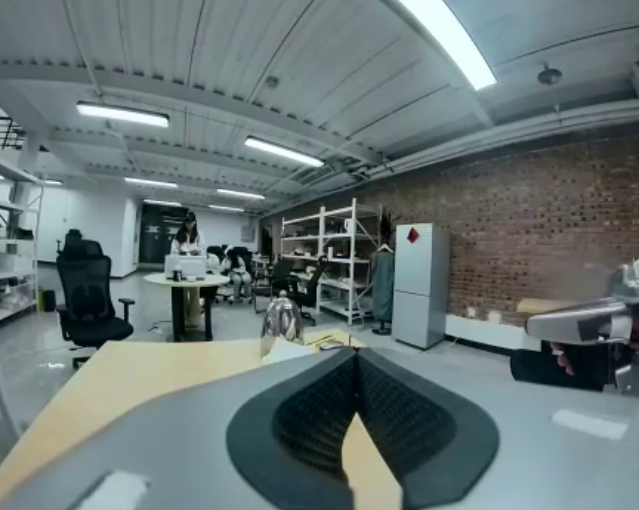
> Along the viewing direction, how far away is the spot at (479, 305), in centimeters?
It's about 223 cm away.
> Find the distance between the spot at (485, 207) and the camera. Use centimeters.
Around 219 cm.
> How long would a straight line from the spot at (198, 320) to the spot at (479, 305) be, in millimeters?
My estimate is 3671 mm.
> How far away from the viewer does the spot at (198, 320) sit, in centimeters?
Roughly 295 cm from the viewpoint.
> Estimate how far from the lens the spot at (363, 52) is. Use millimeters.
Its depth is about 1468 mm.
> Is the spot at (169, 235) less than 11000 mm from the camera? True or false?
True.
